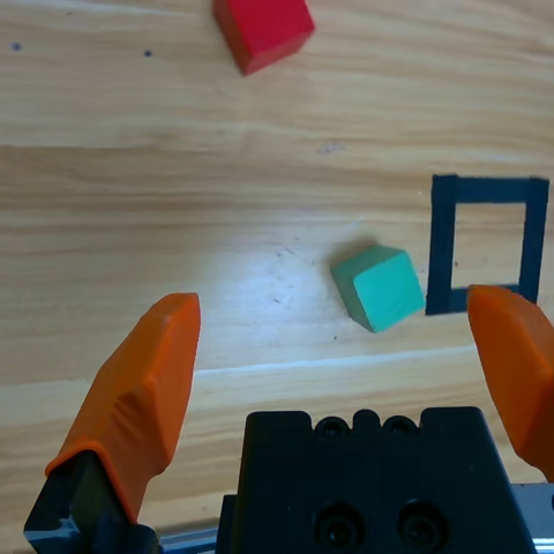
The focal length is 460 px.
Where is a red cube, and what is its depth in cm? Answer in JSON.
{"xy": [263, 30], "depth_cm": 23.6}
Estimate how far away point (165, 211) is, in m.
0.277
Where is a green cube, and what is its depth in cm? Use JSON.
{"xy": [377, 287], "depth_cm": 28.0}
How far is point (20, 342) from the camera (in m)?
0.267
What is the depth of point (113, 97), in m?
0.259
